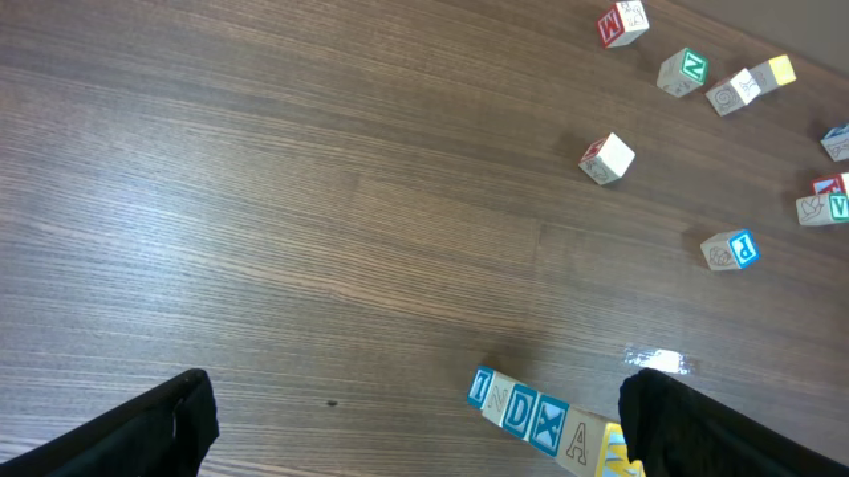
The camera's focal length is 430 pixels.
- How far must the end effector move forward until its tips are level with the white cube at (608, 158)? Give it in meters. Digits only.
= 0.295
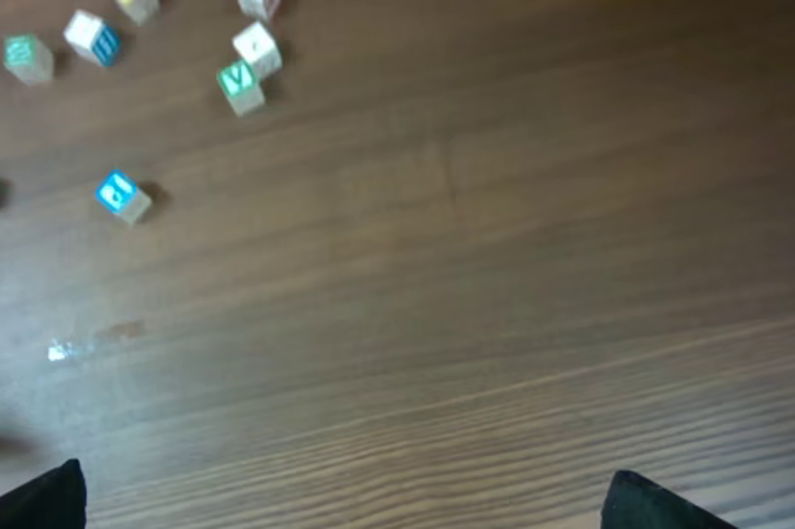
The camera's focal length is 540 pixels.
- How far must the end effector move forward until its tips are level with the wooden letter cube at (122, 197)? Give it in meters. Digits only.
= 0.384
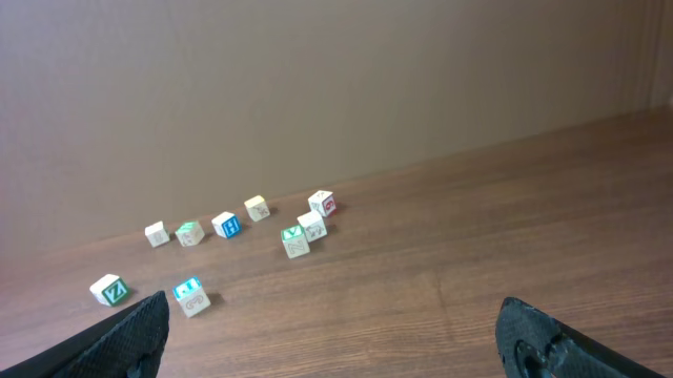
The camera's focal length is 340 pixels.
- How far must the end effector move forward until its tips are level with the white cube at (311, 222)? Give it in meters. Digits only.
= 0.336
